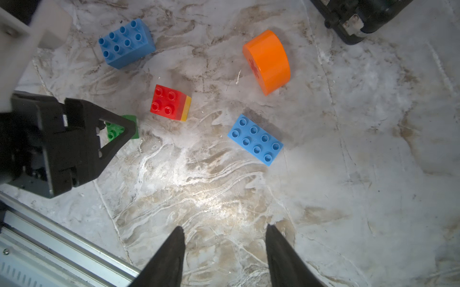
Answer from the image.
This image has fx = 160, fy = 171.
How long is the blue brick at pixel (x=255, y=139), in cm? Just the number. -> 6.4
How far apart, point to point, are the orange half-round at pixel (x=267, y=61) and the blue brick at pixel (x=255, y=139), in cm? Just the number. -> 8.2
